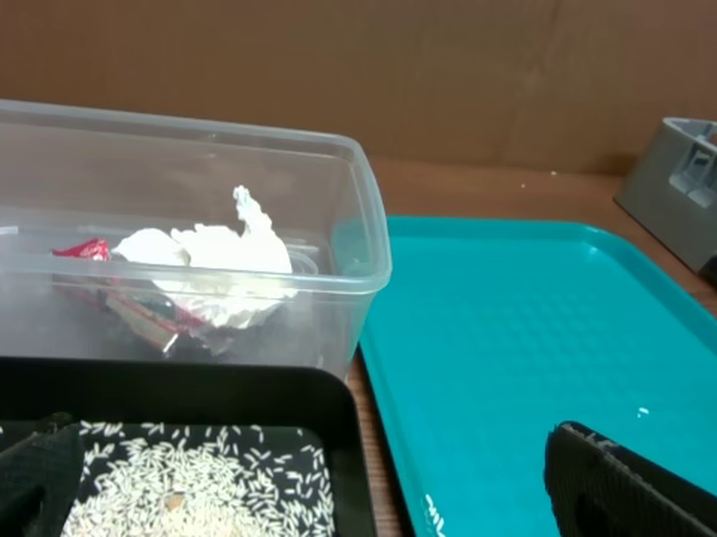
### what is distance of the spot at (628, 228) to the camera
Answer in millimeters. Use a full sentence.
From the viewpoint of this photo, the spot at (628, 228) is 573 mm away.

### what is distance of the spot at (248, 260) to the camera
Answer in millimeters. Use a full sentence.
From the viewpoint of this photo, the spot at (248, 260) is 319 mm away.

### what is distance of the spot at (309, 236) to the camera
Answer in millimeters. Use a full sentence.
From the viewpoint of this photo, the spot at (309, 236) is 405 mm away.

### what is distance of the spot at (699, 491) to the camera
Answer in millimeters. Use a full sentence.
From the viewpoint of this photo, the spot at (699, 491) is 70 mm away.

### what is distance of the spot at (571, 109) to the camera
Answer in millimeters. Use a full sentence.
From the viewpoint of this photo, the spot at (571, 109) is 627 mm away.

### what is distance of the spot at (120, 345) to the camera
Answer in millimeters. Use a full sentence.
From the viewpoint of this photo, the spot at (120, 345) is 241 mm away.

